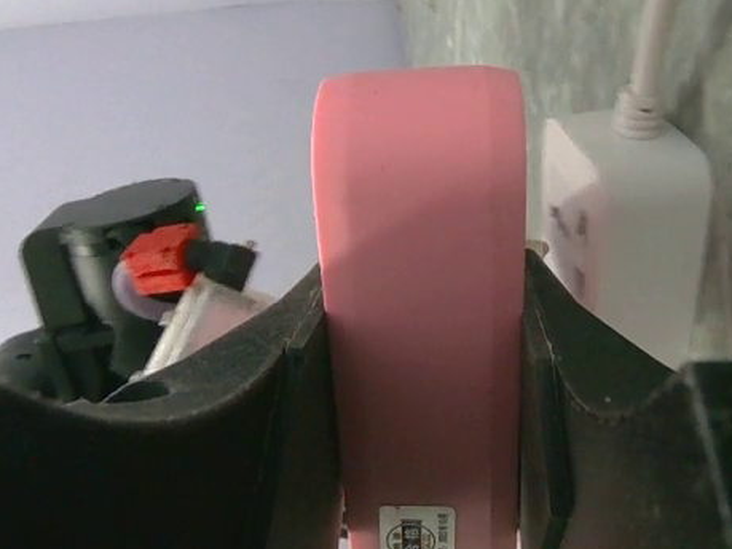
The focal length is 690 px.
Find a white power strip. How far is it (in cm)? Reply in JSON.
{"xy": [624, 184], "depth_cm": 17.4}
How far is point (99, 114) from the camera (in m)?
0.85
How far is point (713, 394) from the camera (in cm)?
3.7
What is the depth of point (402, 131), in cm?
9.7
